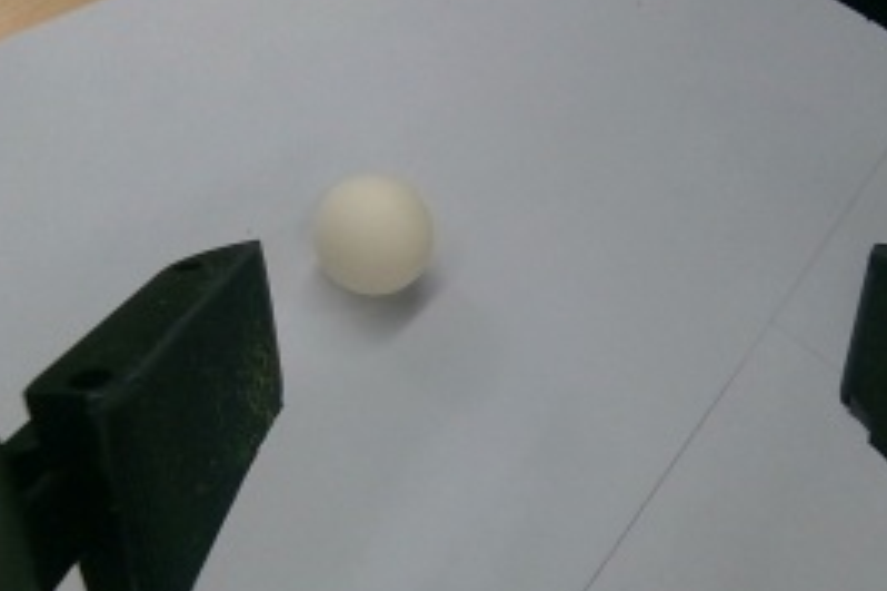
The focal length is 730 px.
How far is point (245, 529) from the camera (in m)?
0.204
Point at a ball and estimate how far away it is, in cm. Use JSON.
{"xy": [371, 238], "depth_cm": 22.8}
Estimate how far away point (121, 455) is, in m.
0.068
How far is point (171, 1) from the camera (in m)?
0.313
